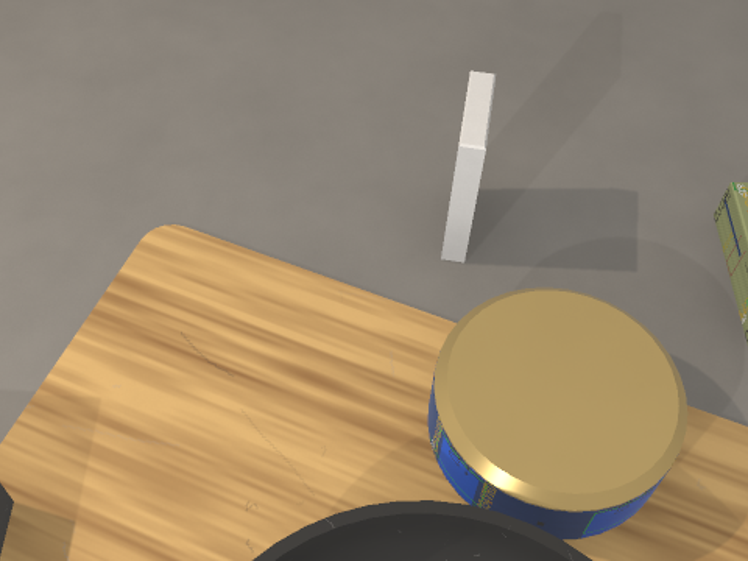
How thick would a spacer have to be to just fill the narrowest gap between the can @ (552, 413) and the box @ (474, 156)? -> about 4 cm
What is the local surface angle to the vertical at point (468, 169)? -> about 0°
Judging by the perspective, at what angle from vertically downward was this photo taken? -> about 35°
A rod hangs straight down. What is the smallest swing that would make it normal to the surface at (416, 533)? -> about 71°
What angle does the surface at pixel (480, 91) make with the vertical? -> about 90°
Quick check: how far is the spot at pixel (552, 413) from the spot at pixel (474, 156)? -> about 9 cm
